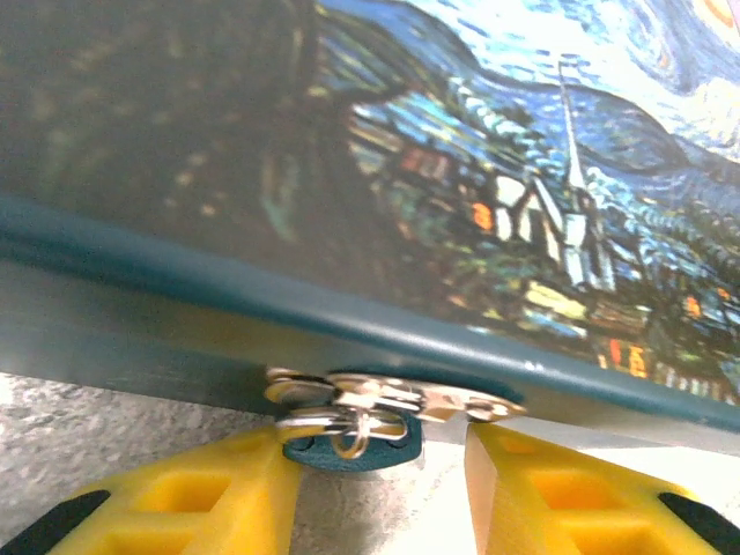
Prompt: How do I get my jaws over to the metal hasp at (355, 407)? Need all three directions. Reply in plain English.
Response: Go 0.1 inches left, 1.0 inches up and 0.7 inches back.

